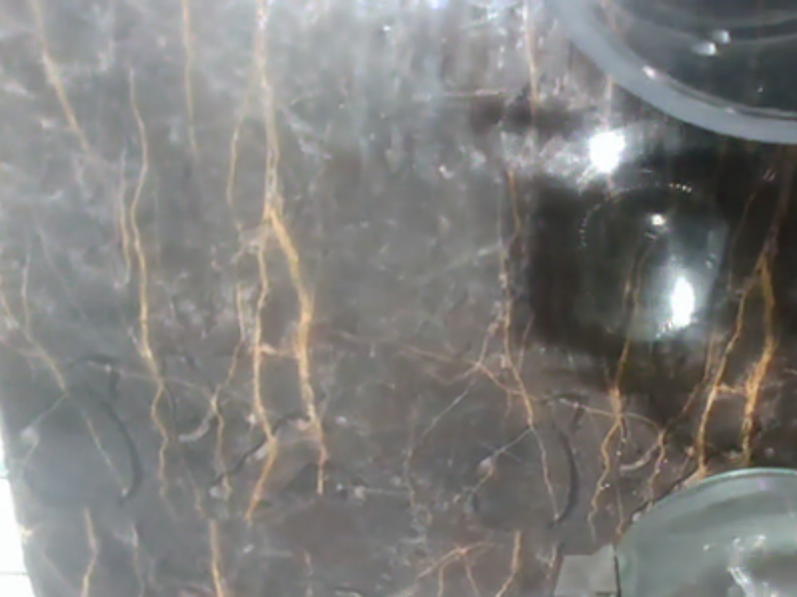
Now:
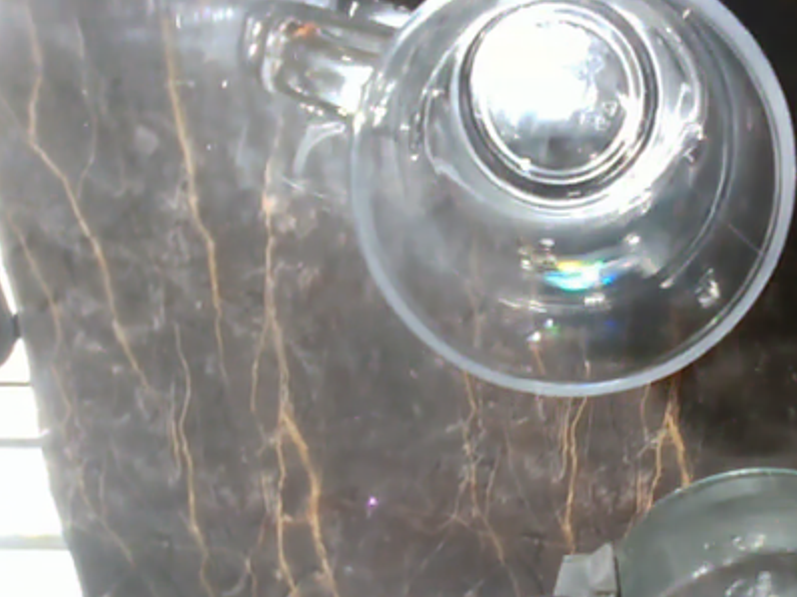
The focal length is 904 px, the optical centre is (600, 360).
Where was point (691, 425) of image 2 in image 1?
[790, 274]
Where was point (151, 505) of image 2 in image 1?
[90, 316]
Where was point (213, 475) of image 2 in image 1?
[172, 283]
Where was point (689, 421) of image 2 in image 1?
[788, 269]
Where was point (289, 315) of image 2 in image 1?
[284, 69]
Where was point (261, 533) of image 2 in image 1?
[232, 365]
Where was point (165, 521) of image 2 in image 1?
[108, 339]
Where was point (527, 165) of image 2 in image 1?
out of view
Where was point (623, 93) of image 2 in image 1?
out of view
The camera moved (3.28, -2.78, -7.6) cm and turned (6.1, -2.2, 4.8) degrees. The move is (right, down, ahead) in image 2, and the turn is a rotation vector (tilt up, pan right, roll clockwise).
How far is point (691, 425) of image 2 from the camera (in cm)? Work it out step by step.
Match in image 1: (790, 274)
Lens distortion: small
With the camera's turn undone = (790, 274) rotated by (-6.1, 2.2, -4.8) degrees = (822, 353)
Parallax in x = 822 - 691 = 131 px
Pixels from centre = 822 - 600 = 222 px
Depth = (focal length * move right - pixels from centre * move ahead) / parallax = (904 * 3.28 - 222 * (-7.6)) / 131 = (2965.12 - (-1687.2)) / 131 = 4652.32 / 131 = 35.5 cm
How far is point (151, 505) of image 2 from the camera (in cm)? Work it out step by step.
Match in image 1: (90, 316)
Lens distortion: small
With the camera's turn undone = (90, 316) rotated by (-6.1, 2.2, -4.8) degrees = (136, 453)
Parallax in y = 453 - 505 = -52 px
Pixels from centre = 453 - 360 = 93 px
Depth = (focal length * move down - pixels from centre * move ahead) / parallax = (904 * (-2.78) - 93 * (-7.6)) / (-52) = (-2513.12 - (-706.8)) / (-52) = -1806.32 / (-52) = 34.7 cm
